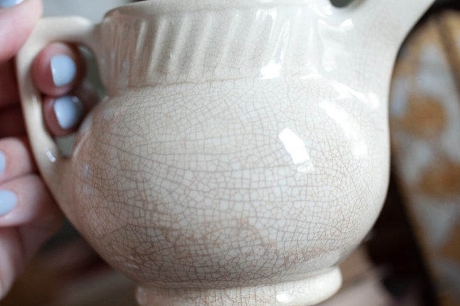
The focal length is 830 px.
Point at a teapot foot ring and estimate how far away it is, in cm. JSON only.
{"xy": [238, 297], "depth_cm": 30.9}
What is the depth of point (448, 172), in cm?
46.9
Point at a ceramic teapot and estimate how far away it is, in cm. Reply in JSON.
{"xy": [229, 143], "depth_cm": 28.9}
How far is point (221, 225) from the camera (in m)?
0.289
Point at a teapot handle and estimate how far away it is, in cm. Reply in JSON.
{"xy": [34, 98], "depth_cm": 36.3}
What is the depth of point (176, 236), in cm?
29.4
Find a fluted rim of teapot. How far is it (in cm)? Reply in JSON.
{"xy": [224, 1], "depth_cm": 30.3}
